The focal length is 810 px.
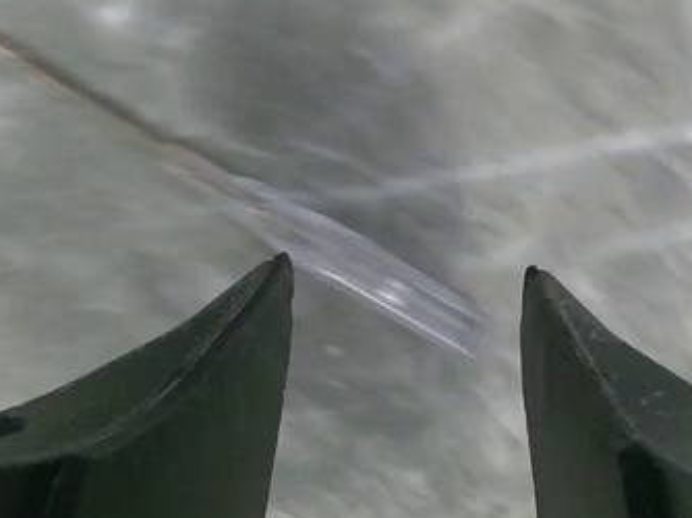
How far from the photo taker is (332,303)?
0.19 meters

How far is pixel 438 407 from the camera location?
0.22 meters

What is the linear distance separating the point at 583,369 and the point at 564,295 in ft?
0.10

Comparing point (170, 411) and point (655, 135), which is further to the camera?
point (655, 135)

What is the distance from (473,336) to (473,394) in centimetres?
2.1

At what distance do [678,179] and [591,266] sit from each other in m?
0.03

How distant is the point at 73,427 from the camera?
0.262 ft

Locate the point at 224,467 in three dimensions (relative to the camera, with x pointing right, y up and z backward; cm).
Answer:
(-1.5, -2.6, -10.6)

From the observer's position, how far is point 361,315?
0.20m

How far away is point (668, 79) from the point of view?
6.75 inches

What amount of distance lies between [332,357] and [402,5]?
89 mm

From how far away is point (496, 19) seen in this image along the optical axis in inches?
6.19

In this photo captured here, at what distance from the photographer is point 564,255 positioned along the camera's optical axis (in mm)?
196

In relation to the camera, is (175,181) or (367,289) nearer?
(175,181)

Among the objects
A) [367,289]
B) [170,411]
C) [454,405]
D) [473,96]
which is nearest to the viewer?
[170,411]

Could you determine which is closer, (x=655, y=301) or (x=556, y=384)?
(x=556, y=384)

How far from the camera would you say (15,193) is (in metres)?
0.16

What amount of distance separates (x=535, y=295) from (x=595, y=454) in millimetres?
50

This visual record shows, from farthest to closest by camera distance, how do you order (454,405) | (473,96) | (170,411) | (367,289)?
(454,405) > (367,289) > (473,96) > (170,411)

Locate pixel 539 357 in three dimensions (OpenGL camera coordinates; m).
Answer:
(0.028, -0.014, -0.118)

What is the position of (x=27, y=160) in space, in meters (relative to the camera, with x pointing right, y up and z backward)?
(-0.060, 0.019, -0.160)

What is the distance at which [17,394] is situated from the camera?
0.19 meters

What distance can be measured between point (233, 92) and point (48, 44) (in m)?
0.03
